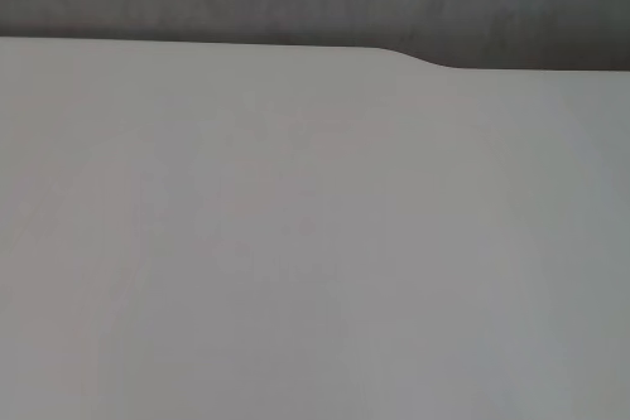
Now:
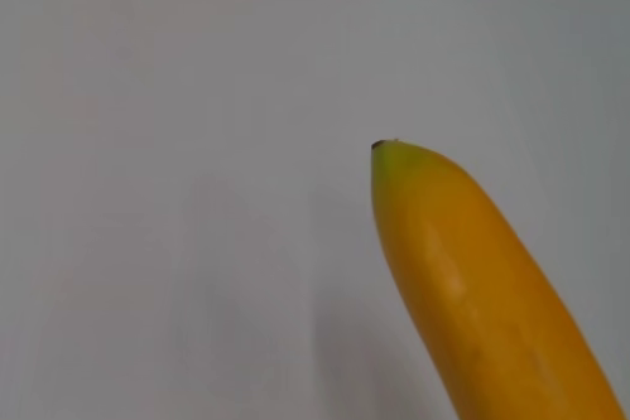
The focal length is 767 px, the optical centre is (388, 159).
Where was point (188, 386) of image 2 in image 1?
out of view
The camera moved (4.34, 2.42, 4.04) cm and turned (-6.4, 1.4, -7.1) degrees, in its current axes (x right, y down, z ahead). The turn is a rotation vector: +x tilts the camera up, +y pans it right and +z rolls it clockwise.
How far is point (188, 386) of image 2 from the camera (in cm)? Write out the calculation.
In image 1: out of view, so can't triangulate
Depth ≈ 22.8 cm
